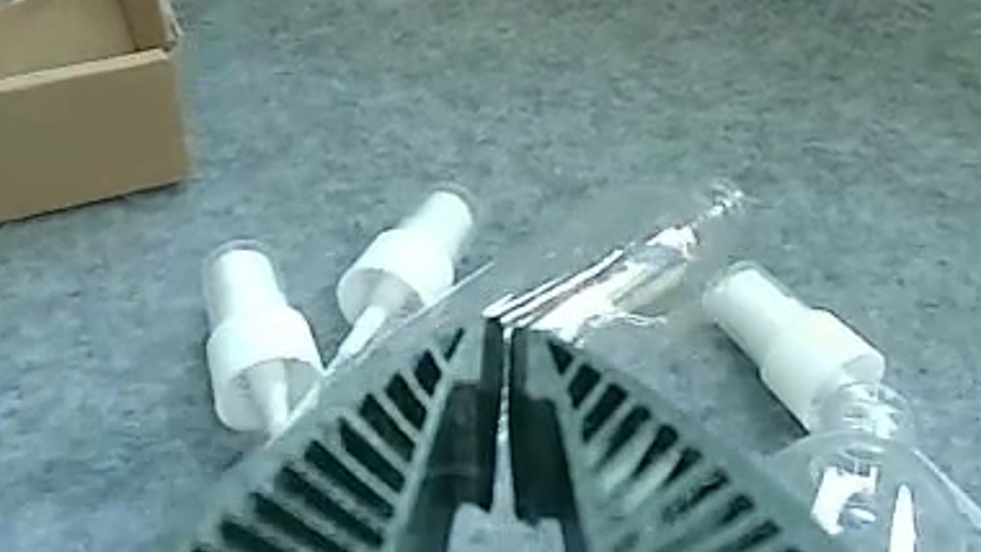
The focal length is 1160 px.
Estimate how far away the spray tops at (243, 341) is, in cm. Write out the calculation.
Actual span ≈ 2.2 cm
Edge pixels: (206, 343), (312, 339)
Span in the image = √((312 - 206)² + (343 - 339)²) = 106 px
Depth = focal length × actual span / span in the image = 1160 × 2.2 / 106 = 24.1 cm
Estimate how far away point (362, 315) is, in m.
0.260
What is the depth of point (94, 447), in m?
0.244
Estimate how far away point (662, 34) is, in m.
0.389
